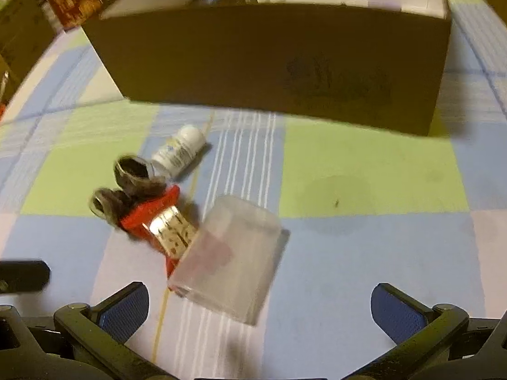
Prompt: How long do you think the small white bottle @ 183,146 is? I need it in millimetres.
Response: 52 mm.

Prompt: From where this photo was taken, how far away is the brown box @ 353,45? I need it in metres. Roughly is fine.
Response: 0.22 m.

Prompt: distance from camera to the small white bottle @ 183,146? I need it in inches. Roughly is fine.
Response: 11 in.

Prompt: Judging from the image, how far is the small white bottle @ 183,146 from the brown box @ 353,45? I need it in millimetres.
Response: 162 mm.

